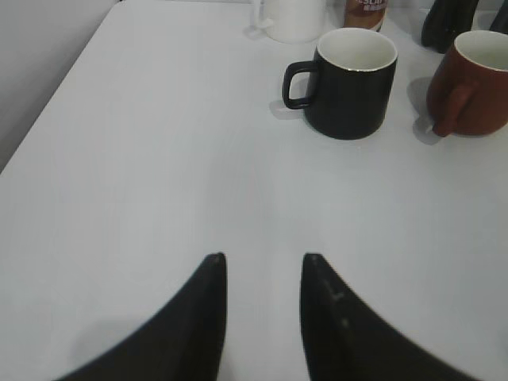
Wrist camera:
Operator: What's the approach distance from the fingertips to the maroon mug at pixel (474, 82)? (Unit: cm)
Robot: 28.9 centimetres.
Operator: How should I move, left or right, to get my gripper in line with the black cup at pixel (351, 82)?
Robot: Right.
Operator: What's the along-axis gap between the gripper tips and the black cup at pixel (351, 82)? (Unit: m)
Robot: 0.285 metres.
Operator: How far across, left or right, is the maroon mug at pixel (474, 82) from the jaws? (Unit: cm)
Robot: Right 20.7 centimetres.
